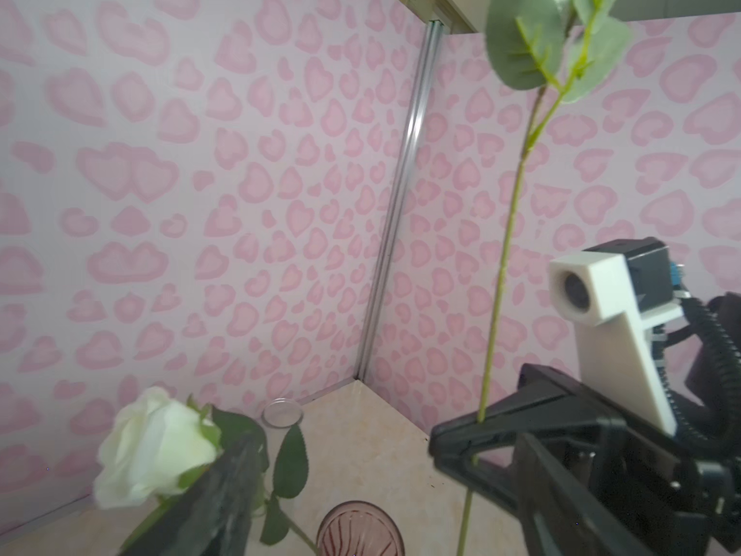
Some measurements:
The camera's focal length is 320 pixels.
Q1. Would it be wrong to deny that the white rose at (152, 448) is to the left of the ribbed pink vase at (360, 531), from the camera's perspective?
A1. Yes.

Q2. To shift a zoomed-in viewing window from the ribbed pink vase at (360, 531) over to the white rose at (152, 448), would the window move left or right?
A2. Left.

